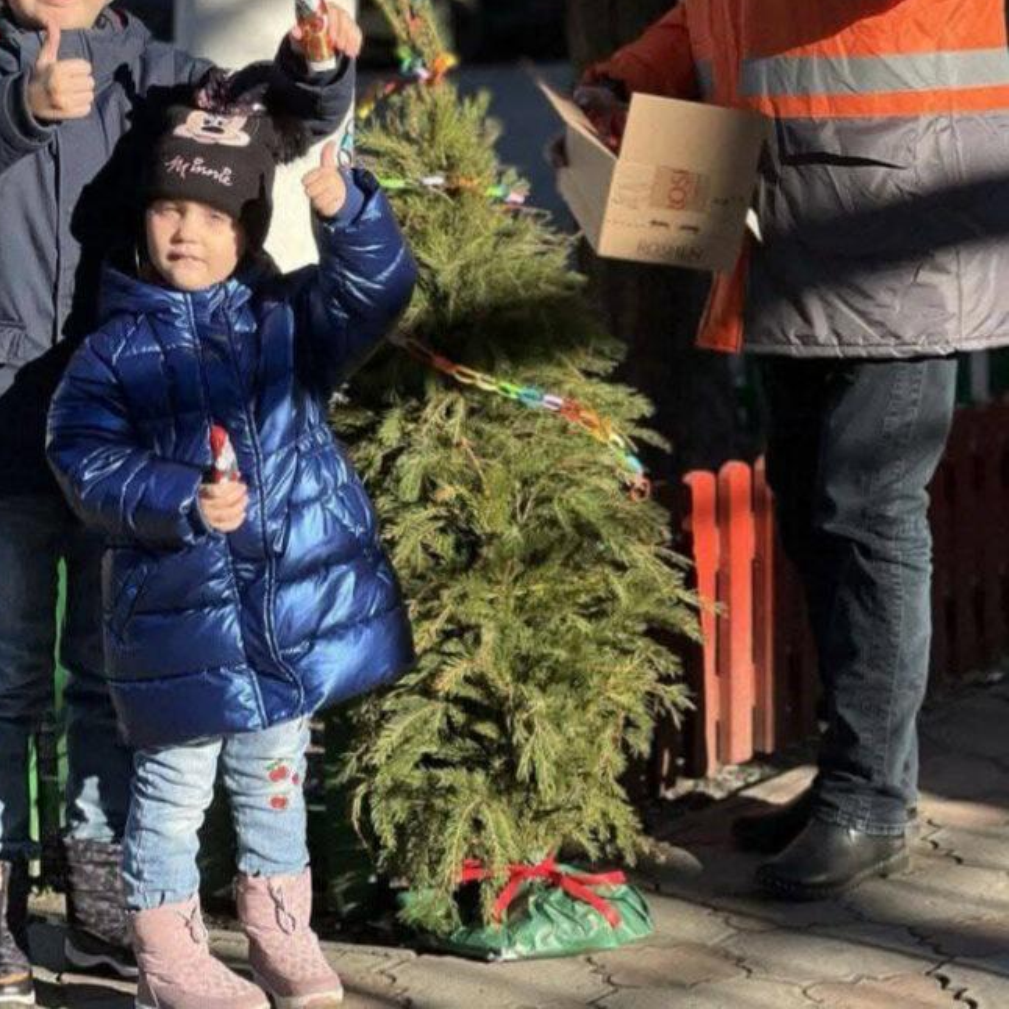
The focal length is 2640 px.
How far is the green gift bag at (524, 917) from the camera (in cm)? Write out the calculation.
Edge pixels: (397, 915), (647, 906)
Actual span ≈ 38.4 cm
Apparent span = √((647 − 397)² + (915 − 906)²) = 250 px
Distance from the camera = focal length × actual span ÷ apparent span = 2640 × 38.4 ÷ 250 = 405.5 cm
